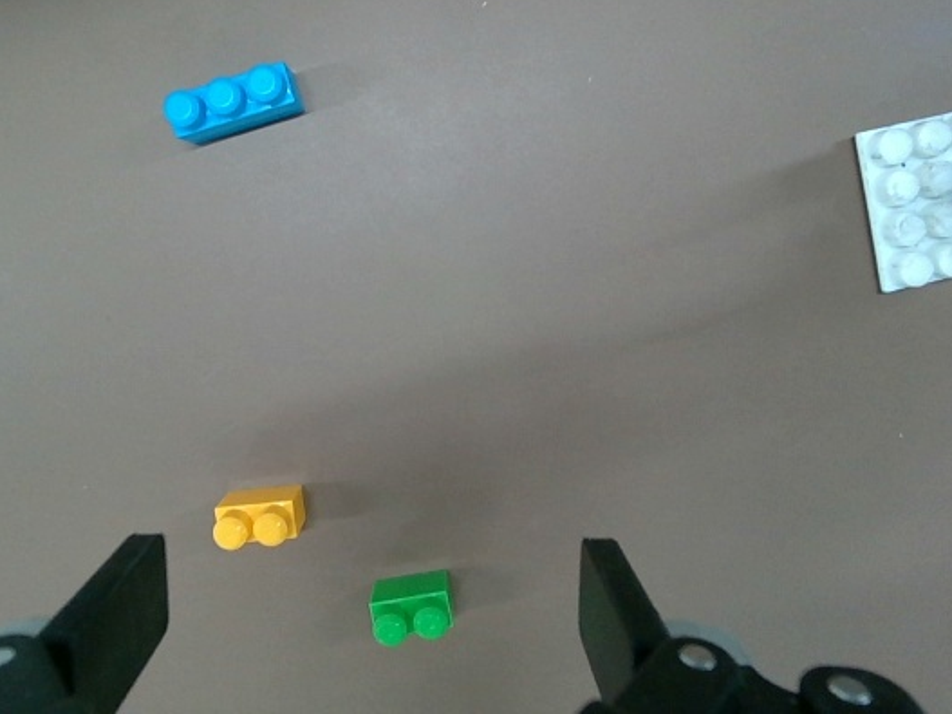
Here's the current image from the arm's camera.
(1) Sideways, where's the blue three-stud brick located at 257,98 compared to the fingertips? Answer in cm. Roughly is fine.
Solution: 11 centimeters to the left
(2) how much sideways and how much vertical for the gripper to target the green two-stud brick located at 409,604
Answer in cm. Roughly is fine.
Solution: 0 centimeters to the right, 22 centimeters down
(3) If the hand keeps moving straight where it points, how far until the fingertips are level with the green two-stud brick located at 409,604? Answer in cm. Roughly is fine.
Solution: 36 centimeters
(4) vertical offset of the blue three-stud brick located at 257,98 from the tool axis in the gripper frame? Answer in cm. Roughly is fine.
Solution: 17 centimeters up
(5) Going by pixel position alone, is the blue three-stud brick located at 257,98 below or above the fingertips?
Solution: above
